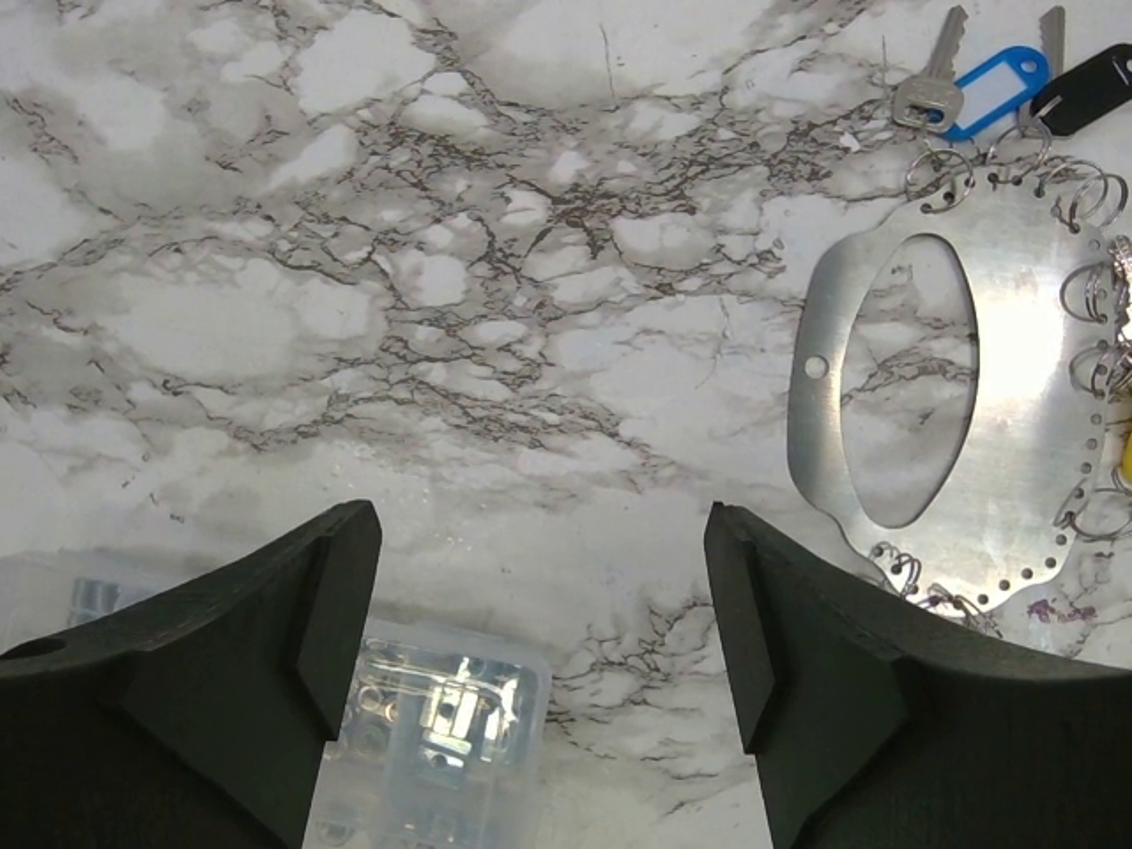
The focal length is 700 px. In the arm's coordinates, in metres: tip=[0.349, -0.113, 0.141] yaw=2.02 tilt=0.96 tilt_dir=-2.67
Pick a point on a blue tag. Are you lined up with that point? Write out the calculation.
Blue tag: at (1019, 66)
Going straight down, the gripper lands at: (565, 506)
Offset right in the image ≈ 0.179 m
Offset up in the image ≈ 0.173 m
Image right, in the arm's axes = (cos(yaw), sin(yaw)) = (cos(2.02), sin(2.02)) = (-0.434, 0.901)
Image up, in the arm's axes = (-sin(yaw), cos(yaw)) = (-0.901, -0.434)
Move = offset right * image right + offset up * image up = 0.179 * (-0.434, 0.901) + 0.173 * (-0.901, -0.434) = (-0.234, 0.086) m
New position = tip + move = (0.349, -0.113) + (-0.234, 0.086) = (0.115, -0.027) m
Length of the move = sqrt((-0.234)^2 + 0.086^2) = 0.249 m
Lined up (within 0.02 m)? 0.249 >= 0.02, so no
